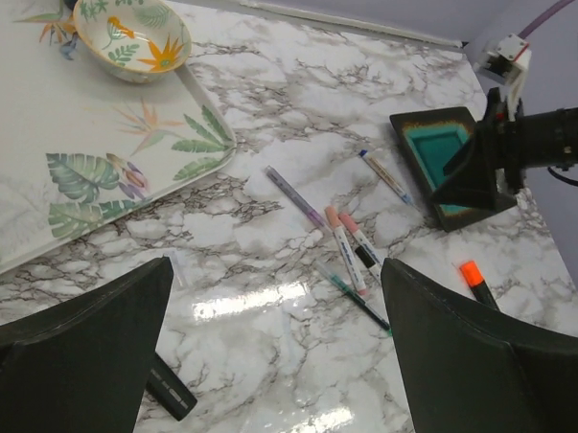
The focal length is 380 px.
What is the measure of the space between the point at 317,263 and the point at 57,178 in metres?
0.297

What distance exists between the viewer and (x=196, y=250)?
411 mm

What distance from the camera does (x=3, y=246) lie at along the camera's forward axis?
0.333m

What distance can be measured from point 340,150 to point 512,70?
0.788 feet

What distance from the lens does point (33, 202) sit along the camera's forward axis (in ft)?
1.165

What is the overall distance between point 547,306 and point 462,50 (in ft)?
1.900

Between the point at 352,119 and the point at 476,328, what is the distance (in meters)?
0.551

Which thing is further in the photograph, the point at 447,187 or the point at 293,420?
the point at 447,187

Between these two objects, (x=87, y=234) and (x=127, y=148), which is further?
(x=127, y=148)

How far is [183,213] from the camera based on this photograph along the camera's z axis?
0.421m

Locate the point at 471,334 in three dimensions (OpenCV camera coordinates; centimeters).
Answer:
(3.7, 2.4, 7.5)

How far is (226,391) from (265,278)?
125 mm

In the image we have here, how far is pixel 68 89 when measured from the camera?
410mm

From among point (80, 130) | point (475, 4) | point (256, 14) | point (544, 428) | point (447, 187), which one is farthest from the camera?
point (475, 4)

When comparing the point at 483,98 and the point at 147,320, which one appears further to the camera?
the point at 483,98

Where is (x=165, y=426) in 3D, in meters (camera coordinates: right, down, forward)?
(-0.113, 0.192, 0.339)

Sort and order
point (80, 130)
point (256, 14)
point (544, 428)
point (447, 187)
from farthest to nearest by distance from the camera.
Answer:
point (256, 14) → point (447, 187) → point (80, 130) → point (544, 428)

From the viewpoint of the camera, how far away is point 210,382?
14.47 inches

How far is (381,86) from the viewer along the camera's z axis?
2.162 feet

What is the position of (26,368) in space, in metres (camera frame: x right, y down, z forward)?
(-0.049, 0.029, 0.070)

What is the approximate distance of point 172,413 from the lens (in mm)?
337

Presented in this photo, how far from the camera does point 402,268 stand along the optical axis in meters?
0.126

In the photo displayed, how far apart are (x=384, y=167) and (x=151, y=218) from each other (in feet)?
1.170
